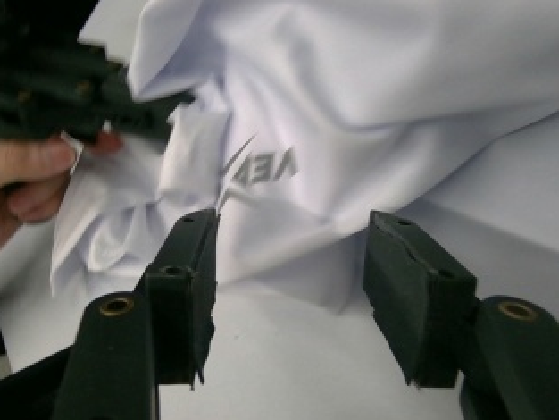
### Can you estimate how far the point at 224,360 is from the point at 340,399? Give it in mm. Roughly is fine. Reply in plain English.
From the point at 340,399 to the point at 224,360 it is 53 millimeters.

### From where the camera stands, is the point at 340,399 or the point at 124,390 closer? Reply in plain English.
In this photo, of the point at 340,399 and the point at 124,390, the one closer to the camera is the point at 124,390.

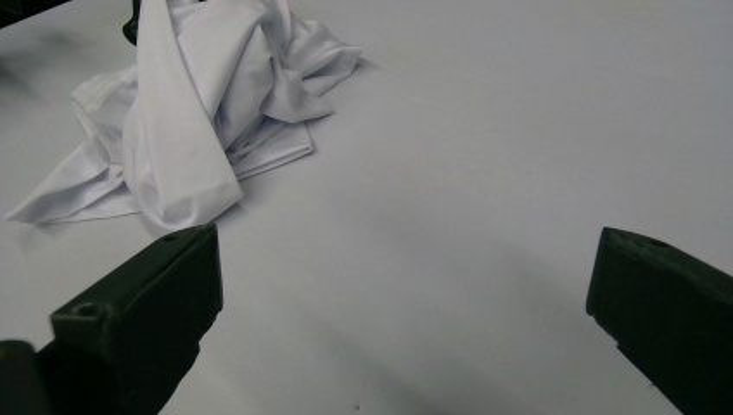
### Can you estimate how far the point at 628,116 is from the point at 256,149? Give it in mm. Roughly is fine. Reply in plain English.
From the point at 256,149 to the point at 628,116 it is 209 millimeters.

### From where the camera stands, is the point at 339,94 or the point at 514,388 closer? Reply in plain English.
In this photo, of the point at 339,94 and the point at 514,388, the one closer to the camera is the point at 514,388.

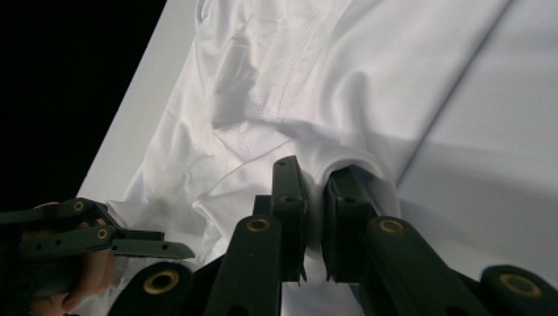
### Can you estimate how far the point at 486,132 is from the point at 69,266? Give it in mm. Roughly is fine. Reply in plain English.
From the point at 69,266 to the point at 486,132 it is 254 millimeters.

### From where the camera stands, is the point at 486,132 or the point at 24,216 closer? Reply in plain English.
In this photo, of the point at 486,132 and the point at 24,216, the one closer to the camera is the point at 486,132.

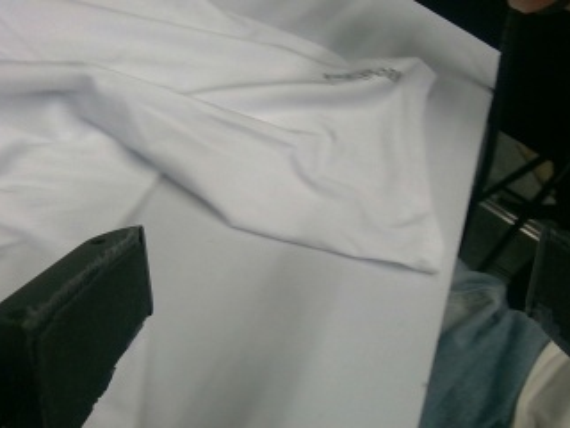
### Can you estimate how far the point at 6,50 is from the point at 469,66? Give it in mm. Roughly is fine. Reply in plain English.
From the point at 469,66 to the point at 6,50 it is 390 millimeters.

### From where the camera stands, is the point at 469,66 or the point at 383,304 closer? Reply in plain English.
In this photo, of the point at 469,66 and the point at 383,304, the one closer to the camera is the point at 383,304.

